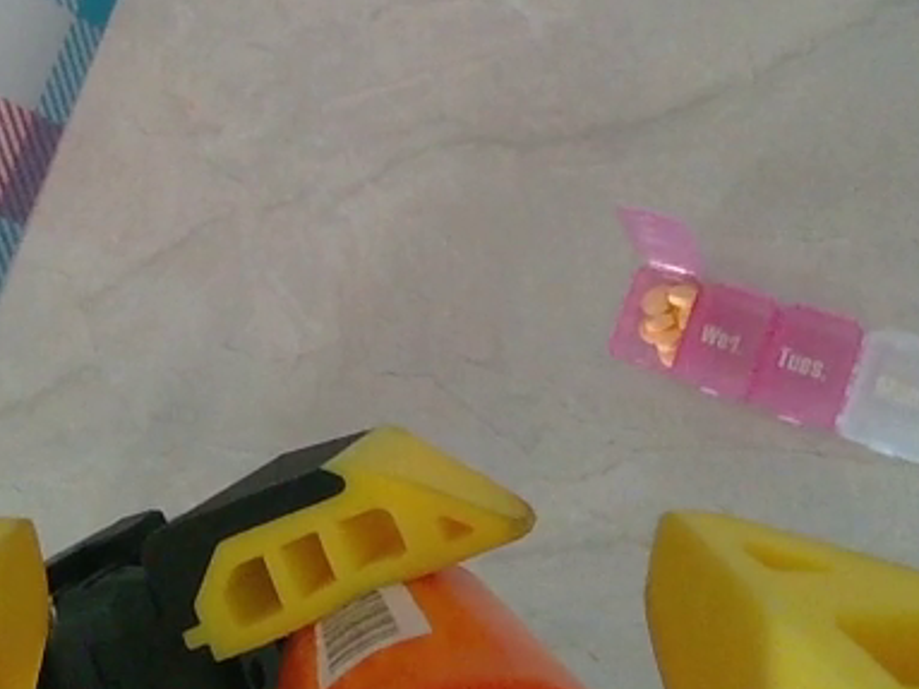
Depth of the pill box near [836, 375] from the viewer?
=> Around 32.1 cm.
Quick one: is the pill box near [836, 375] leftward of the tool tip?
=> No.
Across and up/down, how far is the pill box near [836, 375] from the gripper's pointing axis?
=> 17.3 cm right and 12.1 cm down.
